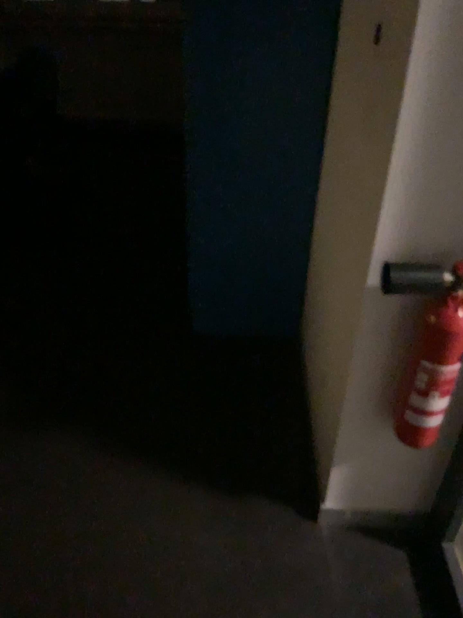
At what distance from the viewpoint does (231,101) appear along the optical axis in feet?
6.05

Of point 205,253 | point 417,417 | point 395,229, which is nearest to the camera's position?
point 395,229

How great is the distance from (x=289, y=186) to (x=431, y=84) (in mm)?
1084

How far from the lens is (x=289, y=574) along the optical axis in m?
1.46

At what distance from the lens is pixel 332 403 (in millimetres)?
1555

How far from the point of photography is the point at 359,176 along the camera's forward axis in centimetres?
127

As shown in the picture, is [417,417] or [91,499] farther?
[91,499]

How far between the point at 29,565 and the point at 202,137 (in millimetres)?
1478

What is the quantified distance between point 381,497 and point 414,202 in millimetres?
923

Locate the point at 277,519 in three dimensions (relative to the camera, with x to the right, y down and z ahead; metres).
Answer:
(0.14, 0.66, 1.61)

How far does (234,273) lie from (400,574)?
4.11 feet

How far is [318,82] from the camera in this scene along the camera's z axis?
70.7 inches

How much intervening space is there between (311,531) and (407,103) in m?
1.22

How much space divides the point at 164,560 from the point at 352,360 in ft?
2.57

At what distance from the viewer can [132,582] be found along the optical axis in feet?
4.71

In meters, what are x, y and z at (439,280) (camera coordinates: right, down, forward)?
(0.42, -0.04, 1.06)

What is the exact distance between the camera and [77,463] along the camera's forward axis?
69.4 inches

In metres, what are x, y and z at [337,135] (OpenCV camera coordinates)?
(0.33, -0.51, 1.62)

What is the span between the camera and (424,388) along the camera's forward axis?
3.88ft

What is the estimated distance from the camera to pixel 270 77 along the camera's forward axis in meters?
1.80

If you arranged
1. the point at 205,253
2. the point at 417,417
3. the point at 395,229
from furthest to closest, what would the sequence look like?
the point at 205,253 > the point at 417,417 > the point at 395,229

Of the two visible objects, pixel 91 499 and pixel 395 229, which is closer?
pixel 395 229
